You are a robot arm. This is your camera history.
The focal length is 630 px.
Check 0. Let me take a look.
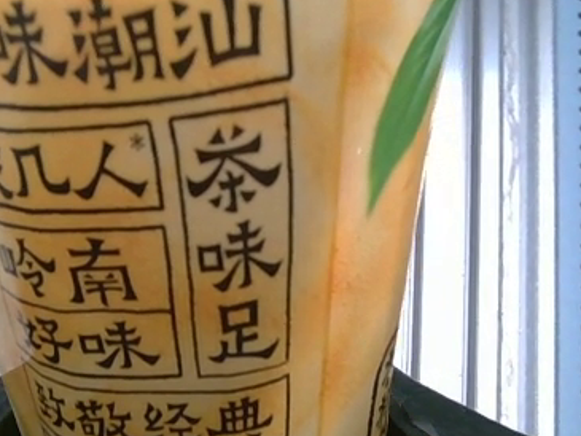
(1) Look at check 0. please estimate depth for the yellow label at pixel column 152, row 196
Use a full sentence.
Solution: In camera coordinates, the yellow label at pixel column 152, row 196 has a depth of 5.9 centimeters.
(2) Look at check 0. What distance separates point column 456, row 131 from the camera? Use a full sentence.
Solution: Point column 456, row 131 has a depth from the camera of 36.9 centimeters.
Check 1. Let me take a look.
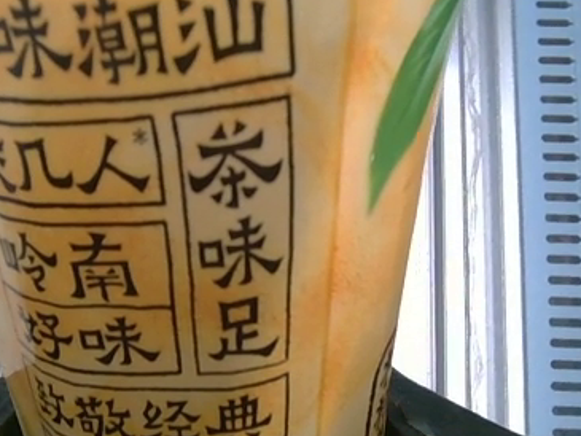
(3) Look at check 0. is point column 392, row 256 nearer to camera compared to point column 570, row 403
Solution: yes
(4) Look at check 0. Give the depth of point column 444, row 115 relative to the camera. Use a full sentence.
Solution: Seen from the camera, point column 444, row 115 lies at a depth of 37.1 centimeters.
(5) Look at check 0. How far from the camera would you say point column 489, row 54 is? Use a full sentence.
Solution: Along the camera's viewing axis, point column 489, row 54 is 38.0 centimeters out.
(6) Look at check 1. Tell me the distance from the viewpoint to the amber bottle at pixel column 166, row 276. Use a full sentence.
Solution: The amber bottle at pixel column 166, row 276 sits 5.7 centimeters from the camera.
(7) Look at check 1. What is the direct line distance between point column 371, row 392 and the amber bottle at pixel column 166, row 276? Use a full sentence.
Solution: The 3D distance between point column 371, row 392 and the amber bottle at pixel column 166, row 276 comes to 3.4 centimeters.
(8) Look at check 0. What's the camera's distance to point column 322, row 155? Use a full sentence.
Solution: The z-distance from the camera to point column 322, row 155 is 6.3 centimeters.
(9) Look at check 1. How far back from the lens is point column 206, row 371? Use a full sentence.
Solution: Relative to the camera, point column 206, row 371 sits at a depth of 6.2 centimeters.
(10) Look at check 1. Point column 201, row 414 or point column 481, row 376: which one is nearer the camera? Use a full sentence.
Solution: When point column 201, row 414 and point column 481, row 376 are compared by distance to the camera, the closer is point column 201, row 414.
